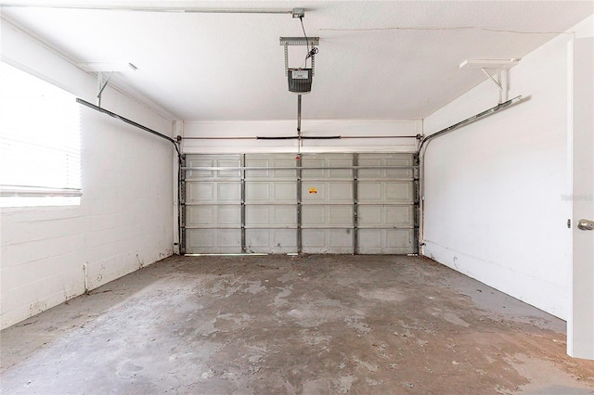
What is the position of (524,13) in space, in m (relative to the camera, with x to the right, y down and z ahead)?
(1.98, -1.60, 2.06)

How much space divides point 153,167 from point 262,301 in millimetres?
3367

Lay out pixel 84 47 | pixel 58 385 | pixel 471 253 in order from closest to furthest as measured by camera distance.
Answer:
1. pixel 58 385
2. pixel 84 47
3. pixel 471 253

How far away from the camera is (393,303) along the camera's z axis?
2678 millimetres

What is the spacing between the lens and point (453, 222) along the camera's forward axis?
13.4 feet

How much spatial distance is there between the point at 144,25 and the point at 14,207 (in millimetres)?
2080

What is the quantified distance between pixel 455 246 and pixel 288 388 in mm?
3778

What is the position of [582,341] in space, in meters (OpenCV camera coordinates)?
(1.83, 0.92, 1.52)

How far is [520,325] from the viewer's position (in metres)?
2.20

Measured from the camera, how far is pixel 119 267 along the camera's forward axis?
11.6 feet

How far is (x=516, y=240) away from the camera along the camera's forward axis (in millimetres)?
2881

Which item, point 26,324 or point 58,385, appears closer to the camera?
point 58,385

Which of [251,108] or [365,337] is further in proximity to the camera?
[251,108]

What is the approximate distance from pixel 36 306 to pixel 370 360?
324cm

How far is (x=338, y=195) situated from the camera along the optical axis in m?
5.12

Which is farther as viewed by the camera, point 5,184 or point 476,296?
point 476,296

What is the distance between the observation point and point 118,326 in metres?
2.18

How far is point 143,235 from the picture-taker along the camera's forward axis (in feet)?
13.5

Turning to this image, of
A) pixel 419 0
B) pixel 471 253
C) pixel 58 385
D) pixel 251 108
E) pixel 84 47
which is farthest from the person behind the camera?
pixel 251 108

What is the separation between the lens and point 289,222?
511 centimetres

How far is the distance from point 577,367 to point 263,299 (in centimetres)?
262

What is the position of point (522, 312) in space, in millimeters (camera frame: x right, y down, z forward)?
(2362, 1203, 2484)

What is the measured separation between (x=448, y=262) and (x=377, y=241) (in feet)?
4.40
